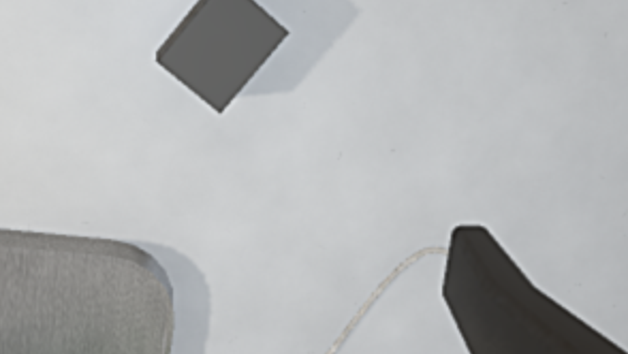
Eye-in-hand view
In this image, the depth of the block @ [221, 43] is roughly 31.7 cm.
Ranking the point at [590, 156] and the point at [137, 90] by depth, the farther comes out as the point at [590, 156].
The camera is separated from the point at [398, 156] by 40.3 cm.
distance from the block @ [221, 43] to the point at [137, 90] is roughly 6.7 cm
The estimated depth of the point at [71, 180] from the camera is 36.2 cm.
Looking through the camera, the point at [417, 103] is about 39.6 cm away.
